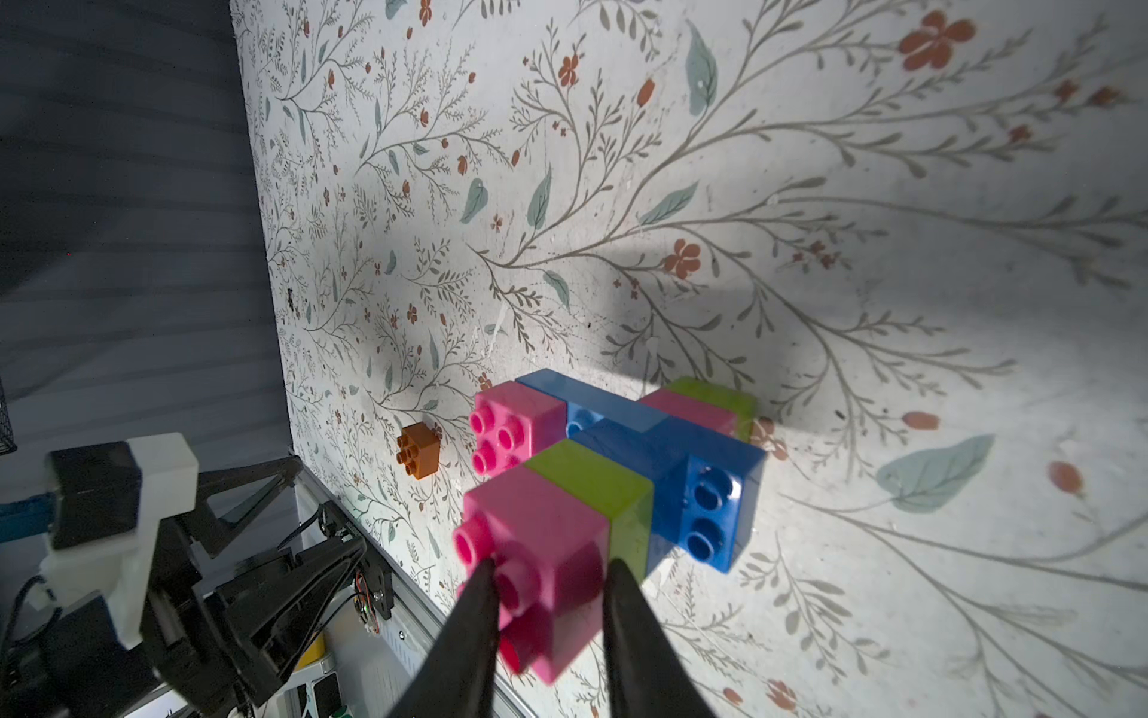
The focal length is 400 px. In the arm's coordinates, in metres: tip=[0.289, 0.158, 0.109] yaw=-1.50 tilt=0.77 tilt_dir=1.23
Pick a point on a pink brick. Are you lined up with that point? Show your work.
Pink brick: at (541, 529)
Spot straight below the gripper: (559, 580)
Error right in the picture ≈ -0.001 m
Error up in the picture ≈ 0.015 m
Picture right, in the arm's axes = (cos(yaw), sin(yaw)) = (cos(-1.50), sin(-1.50)) = (0.071, -0.997)
Picture up, in the arm's axes = (-sin(yaw), cos(yaw)) = (0.997, 0.071)
Move = error right · picture right + error up · picture up = -0.001 · (0.071, -0.997) + 0.015 · (0.997, 0.071) = (0.015, 0.002) m
New position = tip + move = (0.289, 0.158) + (0.015, 0.002) = (0.304, 0.160) m
Length of the move = √(0.015² + 0.002²) = 0.015 m
Lined up (within 0.02 m)? 0.015 < 0.02, so yes
